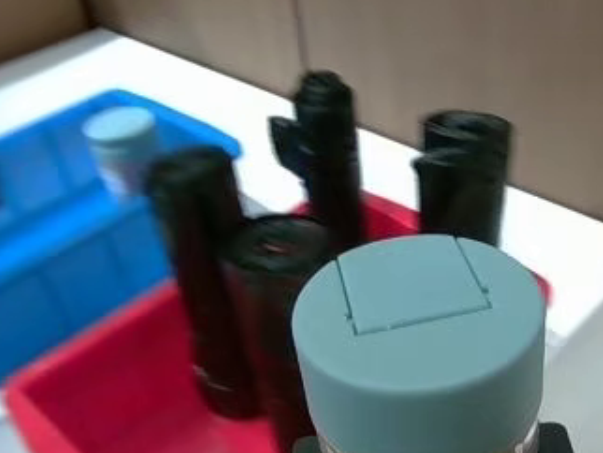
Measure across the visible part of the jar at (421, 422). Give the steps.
Physical size: about 3.9 cm
Opposite edges: (317, 429), (536, 415)
Size in pixels = sqrt((536 - 317)^2 + (429 - 415)^2) = 219 px
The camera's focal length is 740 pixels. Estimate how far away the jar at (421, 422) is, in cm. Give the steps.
Distance = focal length * physical size / size in pixels = 740 * 3.9 / 219 = 13.2 cm
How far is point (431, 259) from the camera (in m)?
0.141
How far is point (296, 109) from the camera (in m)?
0.419
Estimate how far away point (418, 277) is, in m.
0.137
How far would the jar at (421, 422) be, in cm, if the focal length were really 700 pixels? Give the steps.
Distance = focal length * physical size / size in pixels = 700 * 3.9 / 219 = 12.5 cm
